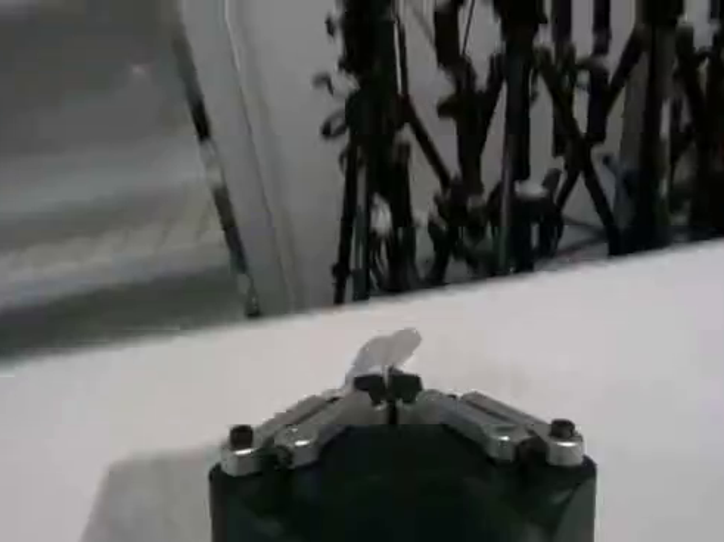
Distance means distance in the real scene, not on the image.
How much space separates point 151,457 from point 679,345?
0.278 m

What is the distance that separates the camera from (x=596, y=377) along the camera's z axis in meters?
0.241

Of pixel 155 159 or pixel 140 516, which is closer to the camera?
pixel 140 516

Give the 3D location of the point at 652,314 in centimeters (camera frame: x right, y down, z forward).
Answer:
(17.1, 2.6, 28.1)

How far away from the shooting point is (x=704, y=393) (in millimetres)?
220

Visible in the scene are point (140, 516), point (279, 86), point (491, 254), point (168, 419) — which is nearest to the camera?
point (140, 516)

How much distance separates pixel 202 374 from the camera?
11.69 inches

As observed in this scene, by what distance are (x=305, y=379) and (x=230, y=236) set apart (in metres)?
0.360

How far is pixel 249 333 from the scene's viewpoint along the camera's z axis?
33.3cm

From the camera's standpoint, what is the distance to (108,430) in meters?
0.264

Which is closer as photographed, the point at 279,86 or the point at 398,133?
the point at 398,133

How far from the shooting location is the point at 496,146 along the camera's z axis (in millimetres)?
893

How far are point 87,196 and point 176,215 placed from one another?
0.299m

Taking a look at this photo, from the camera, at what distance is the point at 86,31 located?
91.6cm

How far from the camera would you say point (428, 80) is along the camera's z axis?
1.192 meters

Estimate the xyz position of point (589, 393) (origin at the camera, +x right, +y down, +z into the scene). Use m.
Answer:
(0.110, 0.060, 0.232)

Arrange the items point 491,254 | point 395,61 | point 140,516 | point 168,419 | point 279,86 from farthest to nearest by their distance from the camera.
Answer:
point 279,86 → point 491,254 → point 395,61 → point 168,419 → point 140,516

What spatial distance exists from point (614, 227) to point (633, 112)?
0.857 feet

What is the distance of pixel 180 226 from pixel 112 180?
1.049 ft

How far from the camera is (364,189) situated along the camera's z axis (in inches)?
31.61

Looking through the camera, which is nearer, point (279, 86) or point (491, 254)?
point (491, 254)

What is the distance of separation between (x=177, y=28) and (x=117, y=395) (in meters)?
0.407

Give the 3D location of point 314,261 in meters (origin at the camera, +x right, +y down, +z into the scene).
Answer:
(-0.122, -0.024, 1.274)
